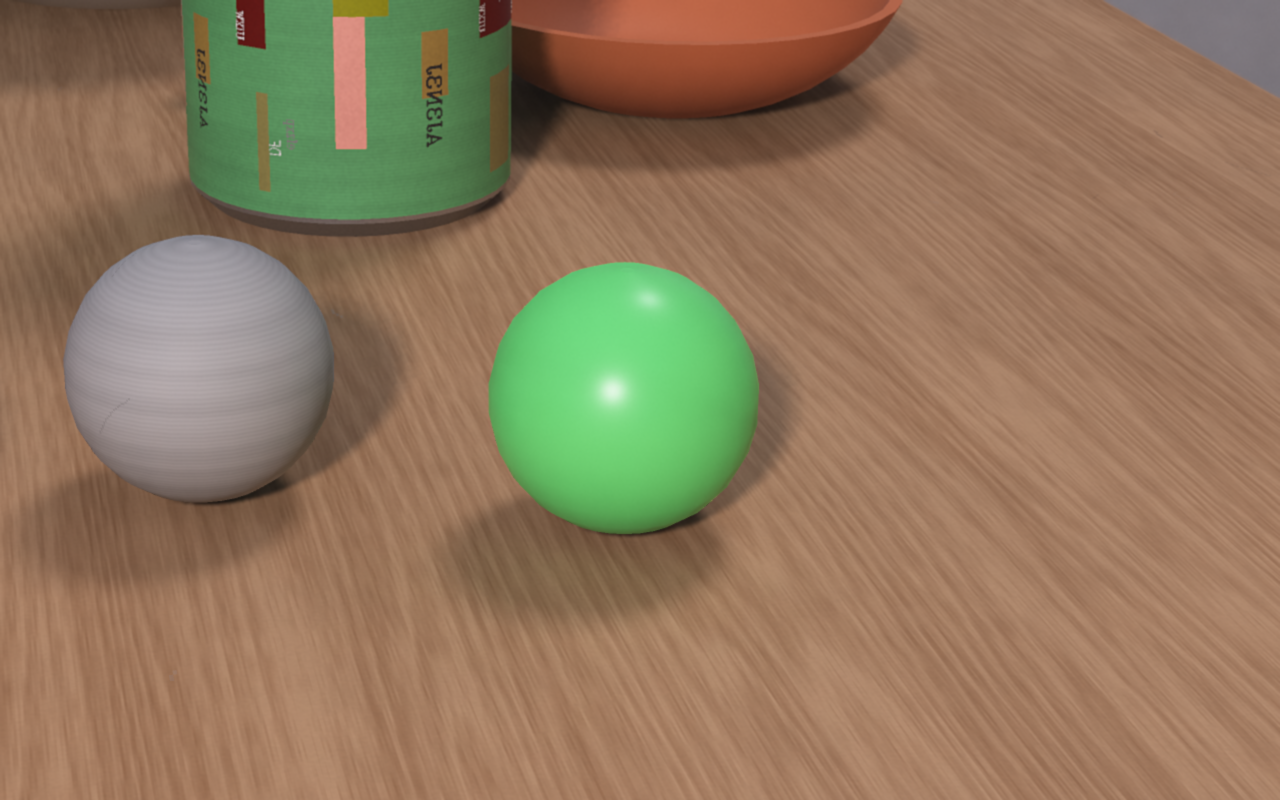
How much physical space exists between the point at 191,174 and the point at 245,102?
30 millimetres

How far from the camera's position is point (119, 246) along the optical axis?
1.563 ft

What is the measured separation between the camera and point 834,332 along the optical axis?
444 millimetres

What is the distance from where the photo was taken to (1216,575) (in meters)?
0.358

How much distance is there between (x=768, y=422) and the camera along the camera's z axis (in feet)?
1.331

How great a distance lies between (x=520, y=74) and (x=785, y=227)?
0.313 ft

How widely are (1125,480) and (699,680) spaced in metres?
0.096

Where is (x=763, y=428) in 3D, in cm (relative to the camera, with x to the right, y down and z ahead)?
(2.0, 0.5, 40.3)

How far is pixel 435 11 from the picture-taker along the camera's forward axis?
18.51 inches

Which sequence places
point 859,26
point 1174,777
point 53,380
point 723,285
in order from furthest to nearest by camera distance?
1. point 859,26
2. point 723,285
3. point 53,380
4. point 1174,777

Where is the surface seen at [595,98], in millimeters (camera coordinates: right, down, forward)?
(-10, -68, 555)

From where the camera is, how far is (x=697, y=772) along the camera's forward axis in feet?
0.998

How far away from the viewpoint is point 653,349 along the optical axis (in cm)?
34.4

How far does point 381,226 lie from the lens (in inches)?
19.01

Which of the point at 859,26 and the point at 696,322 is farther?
the point at 859,26

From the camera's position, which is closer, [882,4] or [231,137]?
[231,137]

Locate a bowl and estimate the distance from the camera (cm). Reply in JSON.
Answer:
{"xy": [689, 65], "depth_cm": 53.5}
